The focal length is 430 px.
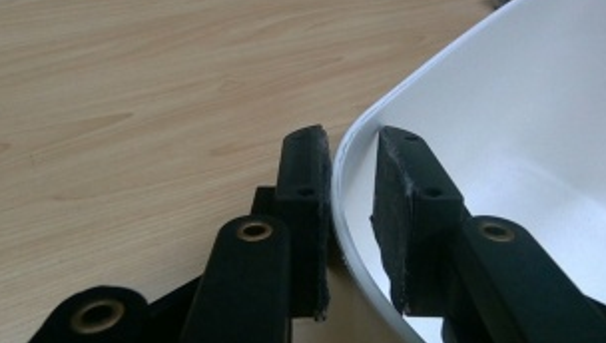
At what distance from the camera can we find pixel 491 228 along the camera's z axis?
71 mm

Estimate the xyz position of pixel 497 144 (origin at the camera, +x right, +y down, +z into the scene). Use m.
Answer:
(0.120, -0.017, 0.264)

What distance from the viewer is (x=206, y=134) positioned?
0.944 ft

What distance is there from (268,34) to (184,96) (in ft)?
0.351

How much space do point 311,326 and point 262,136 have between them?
0.428 ft

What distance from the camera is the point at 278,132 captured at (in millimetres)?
298

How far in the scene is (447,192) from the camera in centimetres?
7.6

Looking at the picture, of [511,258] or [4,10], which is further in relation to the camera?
[4,10]

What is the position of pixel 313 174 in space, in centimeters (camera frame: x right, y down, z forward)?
(0.2, 0.0, 8.6)

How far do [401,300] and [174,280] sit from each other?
165mm

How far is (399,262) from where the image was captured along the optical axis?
83mm

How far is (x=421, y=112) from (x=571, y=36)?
0.427ft

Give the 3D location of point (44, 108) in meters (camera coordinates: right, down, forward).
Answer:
(-0.169, -0.041, 0.283)

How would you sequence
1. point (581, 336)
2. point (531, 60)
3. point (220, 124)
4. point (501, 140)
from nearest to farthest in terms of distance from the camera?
point (581, 336) < point (531, 60) < point (501, 140) < point (220, 124)

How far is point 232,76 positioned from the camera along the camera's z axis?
12.98 inches

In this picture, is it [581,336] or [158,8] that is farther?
[158,8]

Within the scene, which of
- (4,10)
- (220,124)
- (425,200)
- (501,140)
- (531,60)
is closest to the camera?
(425,200)

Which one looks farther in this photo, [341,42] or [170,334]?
[341,42]

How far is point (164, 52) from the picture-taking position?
0.337m

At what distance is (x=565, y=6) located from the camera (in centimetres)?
22.0

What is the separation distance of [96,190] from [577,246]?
0.280 m

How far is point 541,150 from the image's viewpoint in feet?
0.894

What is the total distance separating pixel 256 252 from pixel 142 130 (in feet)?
0.786
